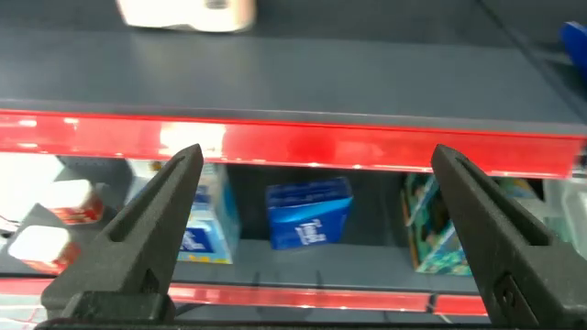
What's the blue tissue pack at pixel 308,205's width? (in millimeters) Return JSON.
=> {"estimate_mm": 145}
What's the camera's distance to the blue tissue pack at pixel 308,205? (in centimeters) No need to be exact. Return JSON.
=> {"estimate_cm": 52}
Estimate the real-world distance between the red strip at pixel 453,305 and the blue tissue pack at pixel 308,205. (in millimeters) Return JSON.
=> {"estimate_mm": 352}
